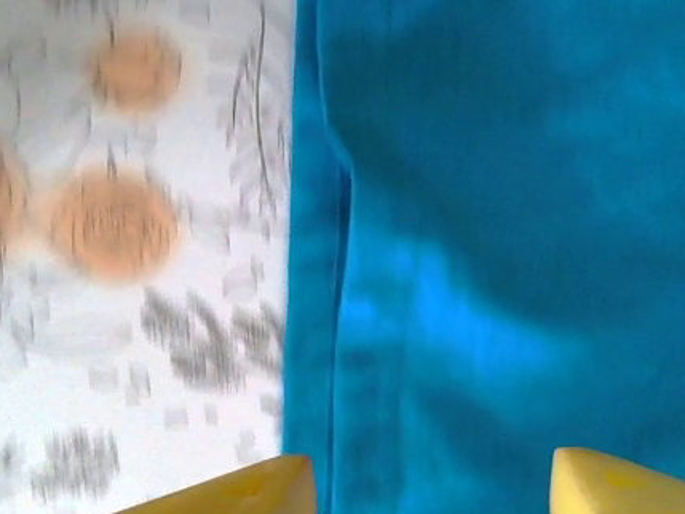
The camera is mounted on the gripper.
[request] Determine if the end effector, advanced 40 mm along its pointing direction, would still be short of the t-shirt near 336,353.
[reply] yes
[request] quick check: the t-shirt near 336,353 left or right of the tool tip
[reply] The t-shirt near 336,353? left.
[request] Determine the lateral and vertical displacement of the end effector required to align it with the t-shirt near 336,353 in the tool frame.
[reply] Go 26 mm left and 30 mm down.
